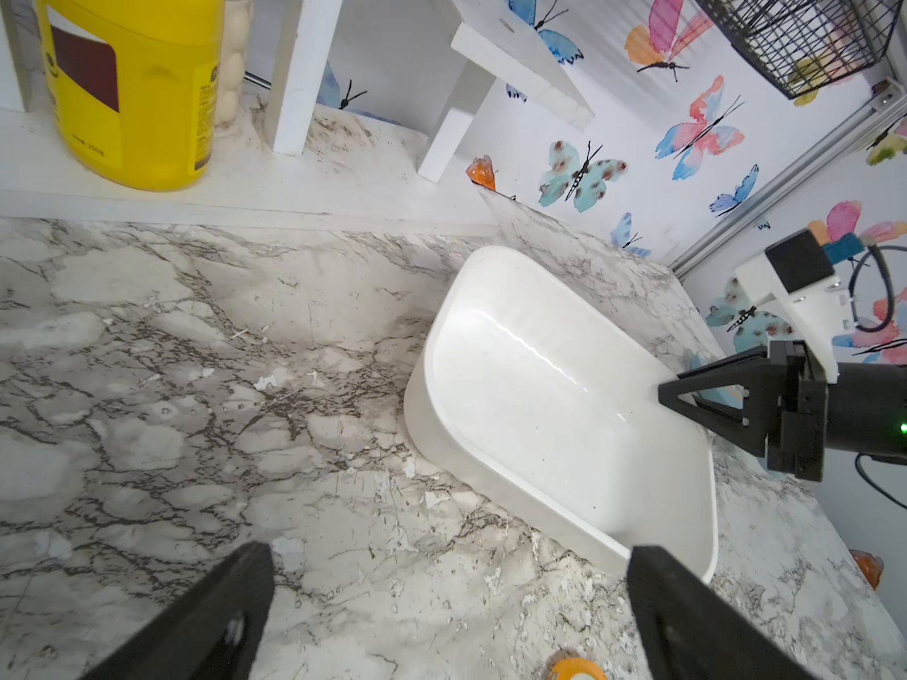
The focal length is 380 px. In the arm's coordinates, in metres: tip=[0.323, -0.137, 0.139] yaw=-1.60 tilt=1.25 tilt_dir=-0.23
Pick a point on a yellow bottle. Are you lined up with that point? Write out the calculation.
Yellow bottle: at (135, 88)
Going straight down, the gripper lands at: (309, 629)
Error right in the image ≈ -0.151 m
Error up in the image ≈ 0.185 m
Image right, in the arm's axes = (cos(yaw), sin(yaw)) = (cos(-1.60), sin(-1.60)) = (-0.029, -1.000)
Image up, in the arm's axes = (-sin(yaw), cos(yaw)) = (1.000, -0.029)
Move = error right * image right + error up * image up = -0.151 * (-0.029, -1.000) + 0.185 * (1.000, -0.029) = (0.189, 0.146) m
Target = tip + move = (0.323, -0.137) + (0.189, 0.146) = (0.512, 0.009) m
Distance to move = sqrt(0.189^2 + 0.146^2) = 0.239 m
Lined up (within 0.02 m)? 0.239 >= 0.02, so no
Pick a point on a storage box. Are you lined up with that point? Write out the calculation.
Storage box: at (518, 383)
Going straight down, the gripper lands at: (309, 629)
Error right in the image ≈ 0.131 m
Error up in the image ≈ 0.165 m
Image right, in the arm's axes = (cos(yaw), sin(yaw)) = (cos(-1.60), sin(-1.60)) = (-0.029, -1.000)
Image up, in the arm's axes = (-sin(yaw), cos(yaw)) = (1.000, -0.029)
Move = error right * image right + error up * image up = 0.131 * (-0.029, -1.000) + 0.165 * (1.000, -0.029) = (0.161, -0.136) m
Target = tip + move = (0.323, -0.137) + (0.161, -0.136) = (0.484, -0.273) m
Distance to move = sqrt(0.161^2 + (-0.136)^2) = 0.211 m
Lined up (within 0.02 m)? 0.211 >= 0.02, so no
